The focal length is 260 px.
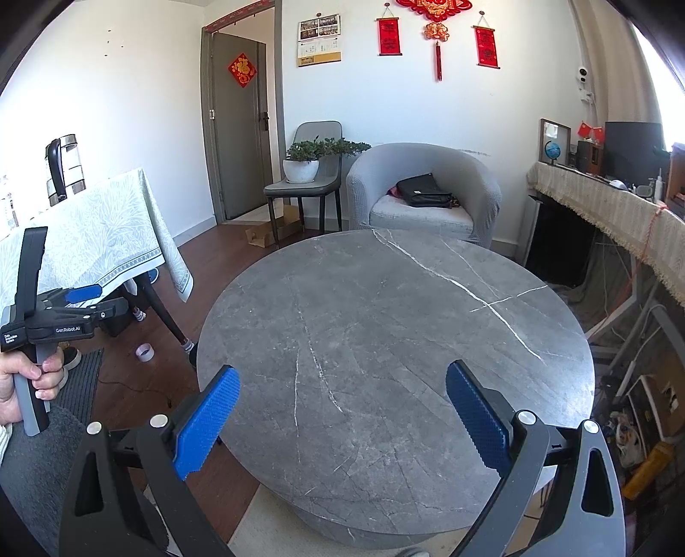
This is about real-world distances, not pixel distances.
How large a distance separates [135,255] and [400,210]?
1.046 m

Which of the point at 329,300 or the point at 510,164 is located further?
the point at 510,164

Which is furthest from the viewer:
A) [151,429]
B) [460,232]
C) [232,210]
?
[232,210]

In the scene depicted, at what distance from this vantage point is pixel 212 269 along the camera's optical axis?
1.508 m

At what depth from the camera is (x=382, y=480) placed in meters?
0.136

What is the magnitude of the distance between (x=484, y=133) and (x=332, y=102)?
99.9 centimetres

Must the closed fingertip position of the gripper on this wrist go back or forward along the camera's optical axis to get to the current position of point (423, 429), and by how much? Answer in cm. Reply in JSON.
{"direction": "forward", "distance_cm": 3.8}

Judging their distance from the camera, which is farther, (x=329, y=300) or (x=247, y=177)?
(x=247, y=177)

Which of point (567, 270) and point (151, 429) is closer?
point (151, 429)

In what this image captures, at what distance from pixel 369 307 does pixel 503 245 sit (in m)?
1.663

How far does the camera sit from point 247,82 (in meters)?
1.937

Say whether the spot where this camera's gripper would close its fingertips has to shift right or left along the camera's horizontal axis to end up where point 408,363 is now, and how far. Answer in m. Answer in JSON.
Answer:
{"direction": "right", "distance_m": 0.058}

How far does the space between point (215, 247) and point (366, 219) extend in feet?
4.136

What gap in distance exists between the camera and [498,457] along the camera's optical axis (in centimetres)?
5.9

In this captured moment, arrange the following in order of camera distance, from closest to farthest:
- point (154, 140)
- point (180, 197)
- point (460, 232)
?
point (460, 232) < point (154, 140) < point (180, 197)

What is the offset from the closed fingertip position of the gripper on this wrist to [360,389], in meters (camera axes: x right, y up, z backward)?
(0.014, -0.045, -0.073)

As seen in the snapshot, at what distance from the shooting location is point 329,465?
14.7cm

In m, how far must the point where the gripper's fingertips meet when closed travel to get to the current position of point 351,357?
0.107

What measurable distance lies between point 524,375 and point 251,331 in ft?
0.912

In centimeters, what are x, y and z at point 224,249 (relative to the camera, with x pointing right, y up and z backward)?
(-86.3, 29.1, -177.8)

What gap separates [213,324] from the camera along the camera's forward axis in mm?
273

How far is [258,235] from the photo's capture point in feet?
6.073

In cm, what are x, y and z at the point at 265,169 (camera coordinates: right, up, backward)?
(-85.7, 133.8, -263.9)

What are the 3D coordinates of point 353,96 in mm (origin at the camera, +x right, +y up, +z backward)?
(74, 1241, -1369)

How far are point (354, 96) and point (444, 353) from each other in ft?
5.663

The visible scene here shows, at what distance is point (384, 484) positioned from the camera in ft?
0.437

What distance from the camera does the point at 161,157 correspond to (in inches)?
59.95
